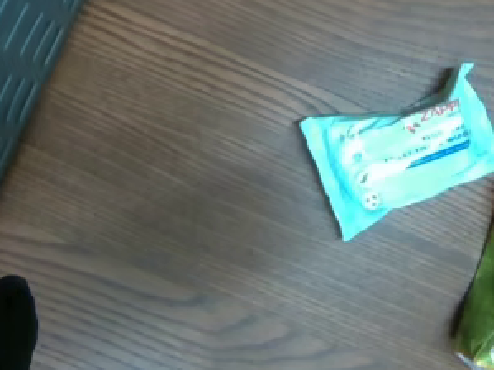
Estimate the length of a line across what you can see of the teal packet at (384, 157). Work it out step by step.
Actual span ≈ 12.3 cm
Opposite edges: (322, 181), (488, 118)
Span in the image = sqrt((488 - 322)^2 + (181 - 118)^2) = 178 px
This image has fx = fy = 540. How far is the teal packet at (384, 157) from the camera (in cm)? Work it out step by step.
Distance from the camera = focal length * actual span / span in the image = 540 * 12.3 / 178 = 37.3 cm
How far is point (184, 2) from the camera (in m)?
0.37
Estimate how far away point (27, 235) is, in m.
0.36
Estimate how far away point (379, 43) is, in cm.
38.4
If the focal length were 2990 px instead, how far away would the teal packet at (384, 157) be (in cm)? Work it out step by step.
Distance from the camera = focal length * actual span / span in the image = 2990 * 12.3 / 178 = 206.6 cm
